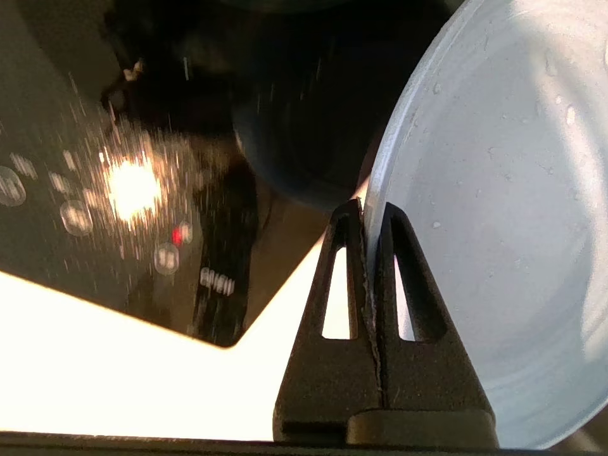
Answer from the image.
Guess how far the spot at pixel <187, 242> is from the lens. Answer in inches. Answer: Maybe 8.5 inches.
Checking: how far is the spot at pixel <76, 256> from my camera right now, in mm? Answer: Around 208 millimetres.
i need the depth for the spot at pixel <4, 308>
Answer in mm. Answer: I'd estimate 214 millimetres.
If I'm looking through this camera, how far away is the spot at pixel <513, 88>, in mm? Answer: I'd estimate 143 millimetres.
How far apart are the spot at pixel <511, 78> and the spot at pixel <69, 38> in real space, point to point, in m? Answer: It's about 0.168 metres.
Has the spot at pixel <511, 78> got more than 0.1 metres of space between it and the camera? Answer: yes
